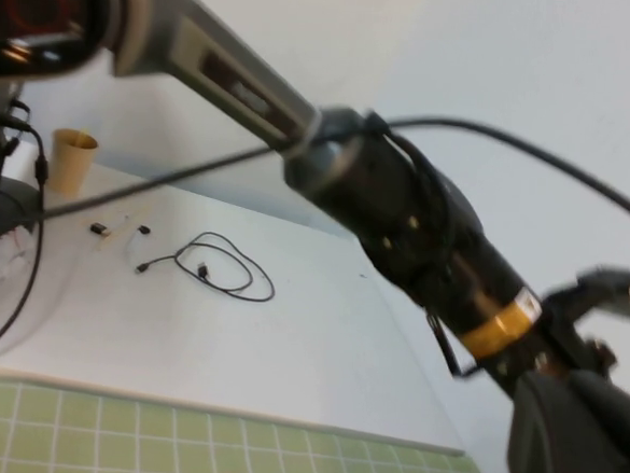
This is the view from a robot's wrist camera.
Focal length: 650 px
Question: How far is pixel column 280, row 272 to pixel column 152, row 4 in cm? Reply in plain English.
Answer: In the real scene, pixel column 280, row 272 and pixel column 152, row 4 are separated by 87.0 centimetres, point to point.

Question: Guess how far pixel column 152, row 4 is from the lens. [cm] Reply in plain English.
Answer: The depth of pixel column 152, row 4 is 30.2 centimetres.

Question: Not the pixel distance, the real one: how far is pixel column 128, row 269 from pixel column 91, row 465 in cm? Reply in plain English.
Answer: Pixel column 91, row 465 lies at a distance from pixel column 128, row 269 of about 38.3 centimetres.

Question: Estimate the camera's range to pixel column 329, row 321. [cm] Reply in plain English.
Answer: The camera depth at pixel column 329, row 321 is 107.1 centimetres.

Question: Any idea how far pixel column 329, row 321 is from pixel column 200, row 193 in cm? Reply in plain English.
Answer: Pixel column 200, row 193 lies at a distance from pixel column 329, row 321 of about 51.3 centimetres.

